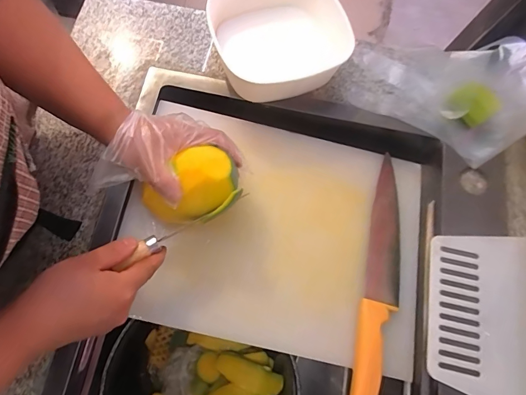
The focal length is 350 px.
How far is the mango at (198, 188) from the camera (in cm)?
37.5
